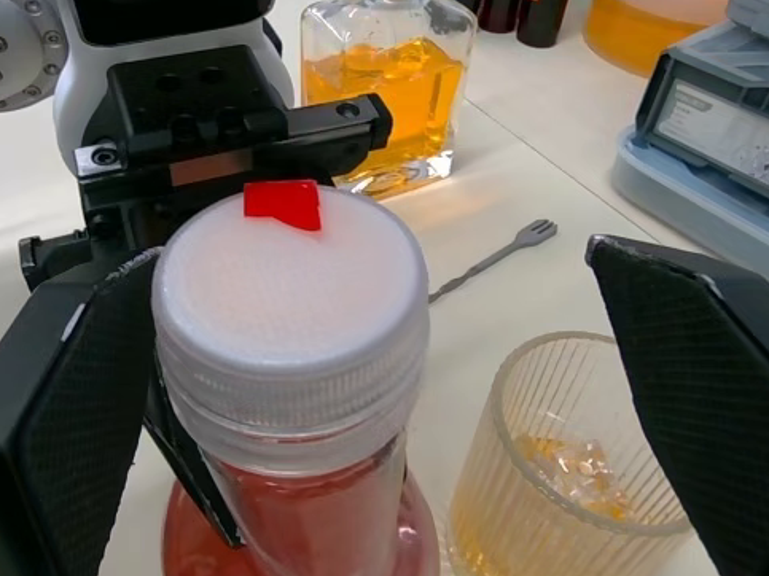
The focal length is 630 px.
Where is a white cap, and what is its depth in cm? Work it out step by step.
Pixel: (293, 331)
Edge pixels: (158, 345), (429, 320)
Size in pixels = sqrt((429 - 158)^2 + (345 - 320)^2) = 272 px
Actual size: about 3.6 cm
Depth = focal length * actual size / size in pixels = 630 * 3.6 / 272 = 8.3 cm
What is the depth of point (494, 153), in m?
0.45
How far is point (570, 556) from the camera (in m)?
0.18
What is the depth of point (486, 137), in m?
0.46
